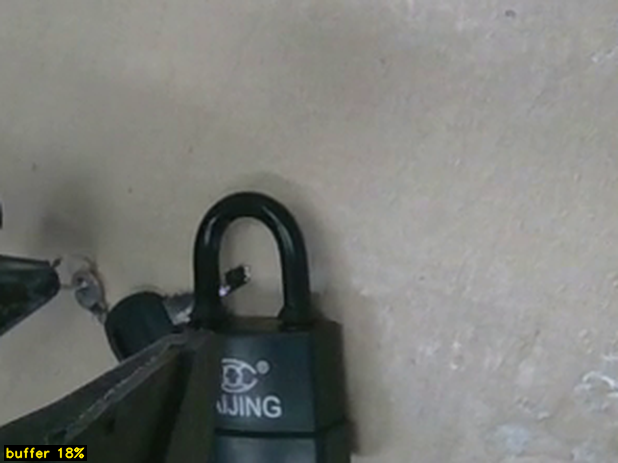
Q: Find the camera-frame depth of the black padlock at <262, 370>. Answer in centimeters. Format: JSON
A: {"answer_cm": 27.8}
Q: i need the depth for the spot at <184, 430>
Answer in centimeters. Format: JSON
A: {"answer_cm": 13.1}
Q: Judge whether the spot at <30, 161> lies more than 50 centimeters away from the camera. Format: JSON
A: {"answer": false}
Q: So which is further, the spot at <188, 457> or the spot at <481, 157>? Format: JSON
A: {"answer": "spot at <481, 157>"}
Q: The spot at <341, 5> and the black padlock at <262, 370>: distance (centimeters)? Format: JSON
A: {"answer_cm": 11.2}
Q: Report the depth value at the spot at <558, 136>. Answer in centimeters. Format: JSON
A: {"answer_cm": 24.4}
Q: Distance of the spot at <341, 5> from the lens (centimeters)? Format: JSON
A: {"answer_cm": 27.3}
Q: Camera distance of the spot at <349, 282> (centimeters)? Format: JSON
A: {"answer_cm": 28.7}
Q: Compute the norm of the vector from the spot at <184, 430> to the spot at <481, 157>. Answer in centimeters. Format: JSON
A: {"answer_cm": 15.0}
